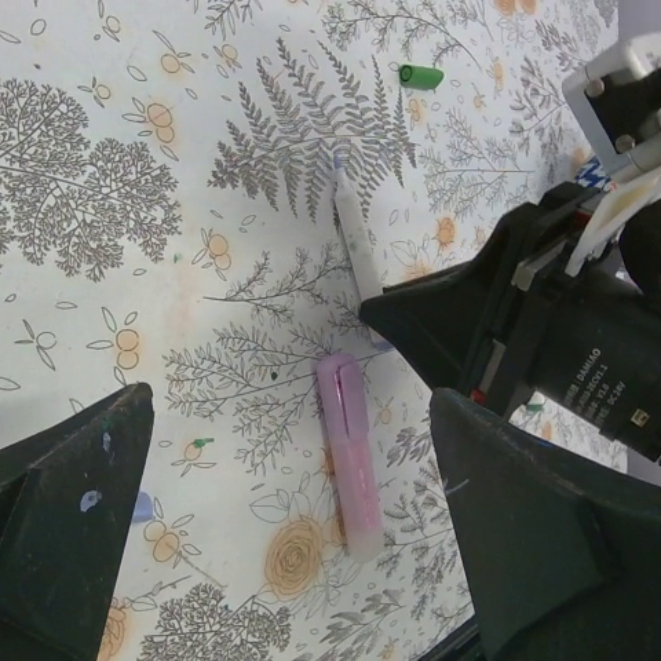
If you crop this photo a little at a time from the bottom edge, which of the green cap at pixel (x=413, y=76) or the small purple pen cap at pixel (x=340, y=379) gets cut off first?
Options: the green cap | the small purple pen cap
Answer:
the small purple pen cap
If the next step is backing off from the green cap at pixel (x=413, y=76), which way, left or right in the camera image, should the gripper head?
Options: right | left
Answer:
left
